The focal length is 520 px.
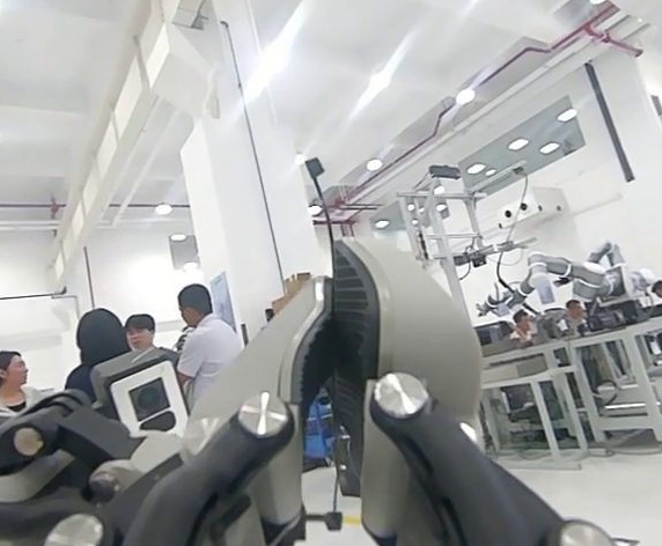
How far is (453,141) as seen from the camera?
6.99m

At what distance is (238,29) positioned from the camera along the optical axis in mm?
4036

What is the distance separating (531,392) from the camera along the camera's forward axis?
3784 mm

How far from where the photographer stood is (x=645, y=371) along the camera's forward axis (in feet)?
11.08

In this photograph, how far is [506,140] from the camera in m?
6.85

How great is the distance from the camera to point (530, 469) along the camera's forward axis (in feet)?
11.63

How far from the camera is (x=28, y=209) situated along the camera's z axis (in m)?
7.02
